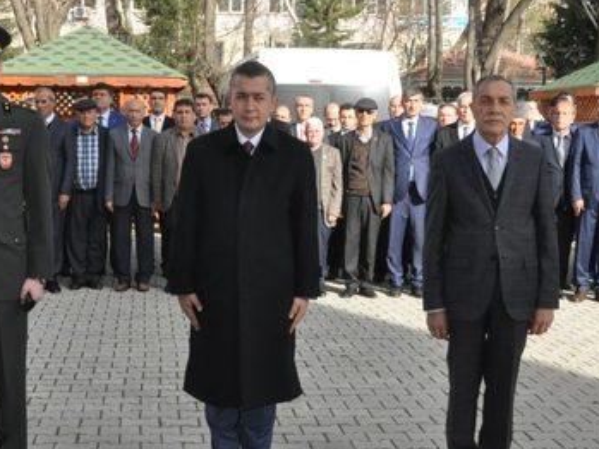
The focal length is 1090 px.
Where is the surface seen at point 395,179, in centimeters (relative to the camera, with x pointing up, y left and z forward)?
(50, -105, 1203)

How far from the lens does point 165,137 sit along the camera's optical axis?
11908 millimetres

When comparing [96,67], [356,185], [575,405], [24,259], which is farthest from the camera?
[96,67]

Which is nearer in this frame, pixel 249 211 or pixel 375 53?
pixel 249 211

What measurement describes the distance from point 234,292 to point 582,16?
110 ft

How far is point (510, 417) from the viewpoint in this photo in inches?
210

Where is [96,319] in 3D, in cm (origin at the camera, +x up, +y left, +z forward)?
(-89, 190, 1009)

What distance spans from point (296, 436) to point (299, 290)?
152cm

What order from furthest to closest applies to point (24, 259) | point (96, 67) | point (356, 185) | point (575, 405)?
point (96, 67) > point (356, 185) > point (575, 405) > point (24, 259)

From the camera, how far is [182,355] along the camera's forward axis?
853cm

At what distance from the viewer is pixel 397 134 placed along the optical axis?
12.0 metres

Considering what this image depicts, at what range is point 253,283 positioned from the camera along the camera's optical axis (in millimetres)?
4996

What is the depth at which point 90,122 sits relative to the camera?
38.7 ft

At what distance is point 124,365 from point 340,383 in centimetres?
166

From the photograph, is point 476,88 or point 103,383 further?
point 103,383

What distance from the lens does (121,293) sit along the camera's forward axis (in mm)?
11775

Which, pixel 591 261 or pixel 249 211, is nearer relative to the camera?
pixel 249 211

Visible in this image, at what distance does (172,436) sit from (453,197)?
2.20 meters

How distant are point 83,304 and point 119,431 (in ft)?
15.9

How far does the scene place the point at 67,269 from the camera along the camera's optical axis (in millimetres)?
12489

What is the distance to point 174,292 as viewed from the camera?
198 inches

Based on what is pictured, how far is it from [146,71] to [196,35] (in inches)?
1203

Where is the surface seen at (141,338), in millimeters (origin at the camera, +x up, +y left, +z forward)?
(-974, 1347, 9203)
